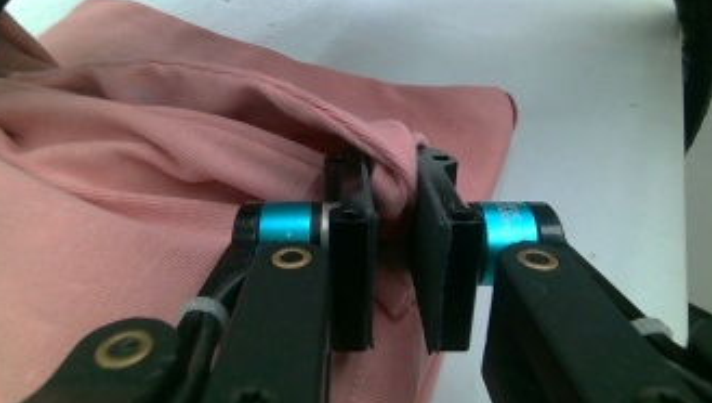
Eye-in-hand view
Is the camera more than 0.3 metres away from pixel (652, 107)? Return JSON. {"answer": false}
What is the direct line distance between pixel (306, 7) and pixel (377, 393)? (in metres) Return JSON. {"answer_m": 0.171}
Depth reading at pixel (345, 276)? (in metres) Return JSON. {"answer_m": 0.081}
Tell me whether pixel (587, 352) is closer to the camera than pixel (377, 393). Return JSON. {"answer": true}
Can you tell how far pixel (306, 7) is from the camera? (in metres) Return JSON. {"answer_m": 0.209}
does pixel (366, 94) sit further than 0.32 metres away from the lens
Return JSON. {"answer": false}
Estimate, in the real 3D scene, the distance from pixel (652, 107) to pixel (587, 352). (in metres) Return JSON. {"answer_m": 0.170}
